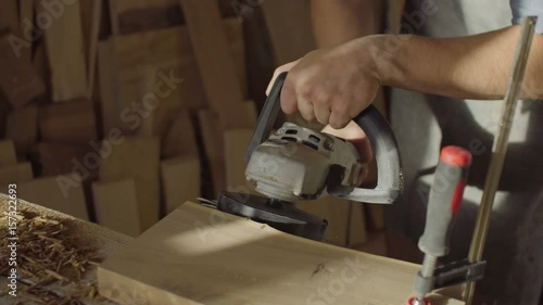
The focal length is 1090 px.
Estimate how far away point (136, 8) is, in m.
2.104
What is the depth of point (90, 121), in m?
2.113
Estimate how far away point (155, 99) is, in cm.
214.8
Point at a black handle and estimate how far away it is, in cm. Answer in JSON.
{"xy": [374, 136], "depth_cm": 146.8}
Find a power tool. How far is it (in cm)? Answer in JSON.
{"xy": [311, 170], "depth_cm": 144.6}
